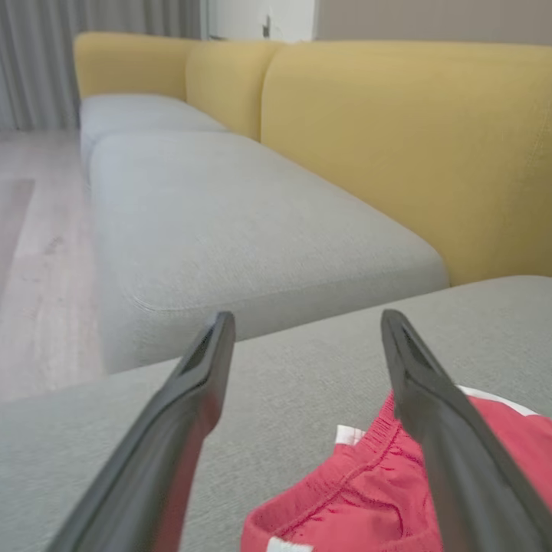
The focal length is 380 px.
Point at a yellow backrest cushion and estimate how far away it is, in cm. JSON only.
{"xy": [470, 135], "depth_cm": 65.3}
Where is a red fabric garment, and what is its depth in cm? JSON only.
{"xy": [357, 507], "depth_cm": 19.7}
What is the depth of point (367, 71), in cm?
88.4
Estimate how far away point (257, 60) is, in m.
1.43
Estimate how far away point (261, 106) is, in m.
1.48
